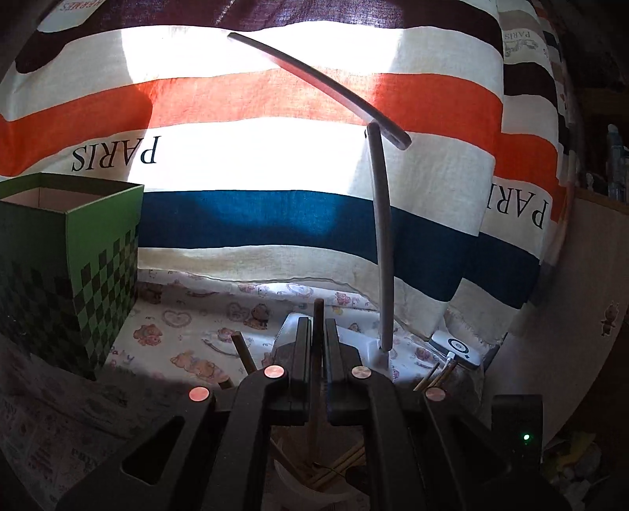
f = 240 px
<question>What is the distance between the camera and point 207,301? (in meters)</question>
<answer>0.257 m</answer>
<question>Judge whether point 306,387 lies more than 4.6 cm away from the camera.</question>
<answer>Yes</answer>
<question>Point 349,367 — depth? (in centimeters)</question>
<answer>8.5 cm</answer>
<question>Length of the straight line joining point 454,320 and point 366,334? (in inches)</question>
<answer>8.7 in</answer>
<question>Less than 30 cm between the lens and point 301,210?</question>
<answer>Yes</answer>
